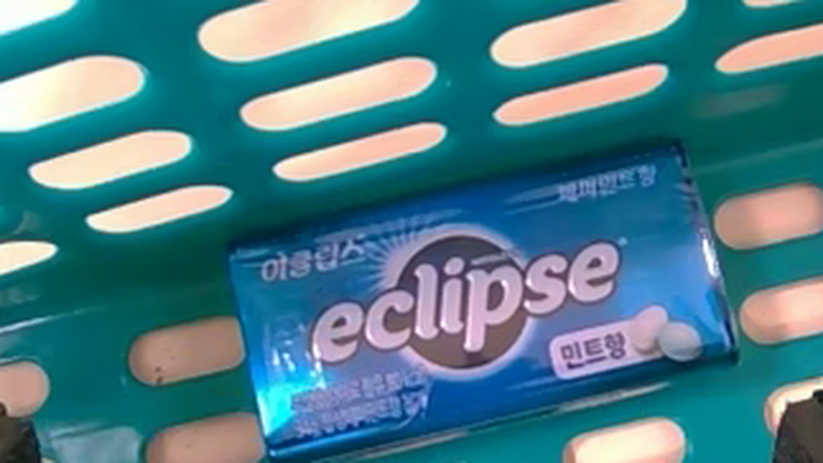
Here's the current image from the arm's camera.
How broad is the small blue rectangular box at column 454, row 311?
3.8 cm
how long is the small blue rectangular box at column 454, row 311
around 7.6 cm
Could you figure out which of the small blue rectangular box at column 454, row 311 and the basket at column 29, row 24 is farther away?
My answer is the small blue rectangular box.
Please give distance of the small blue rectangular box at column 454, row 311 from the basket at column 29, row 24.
I'd say 7.5 cm.
